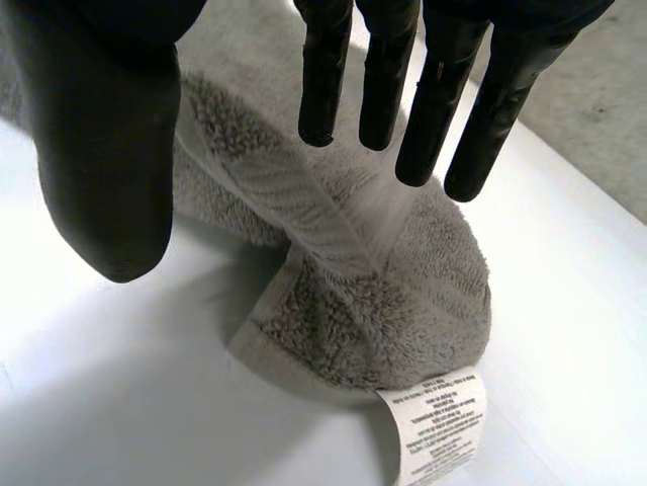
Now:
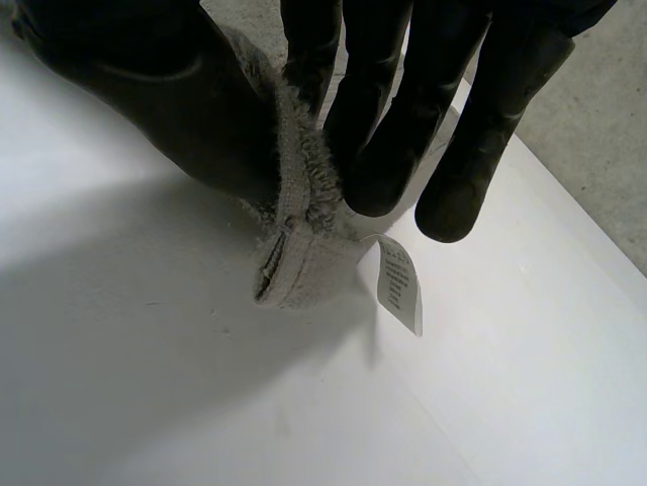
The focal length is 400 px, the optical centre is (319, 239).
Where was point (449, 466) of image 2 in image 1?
out of view
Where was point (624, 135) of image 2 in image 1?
out of view
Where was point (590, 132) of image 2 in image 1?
out of view
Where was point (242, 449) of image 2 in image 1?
out of view
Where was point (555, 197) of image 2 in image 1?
[645, 245]
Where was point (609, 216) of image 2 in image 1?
out of view
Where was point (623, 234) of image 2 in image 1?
out of view
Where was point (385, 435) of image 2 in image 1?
out of view
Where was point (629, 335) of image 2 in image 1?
out of view
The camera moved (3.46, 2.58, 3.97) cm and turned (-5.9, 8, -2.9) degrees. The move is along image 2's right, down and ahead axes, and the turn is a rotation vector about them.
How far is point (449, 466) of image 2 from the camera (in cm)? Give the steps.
Match in image 1: out of view, so can't triangulate
Depth ≈ 15.0 cm
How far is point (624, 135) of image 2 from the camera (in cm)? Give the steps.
Match in image 1: out of view, so can't triangulate
Depth ≈ 52.2 cm
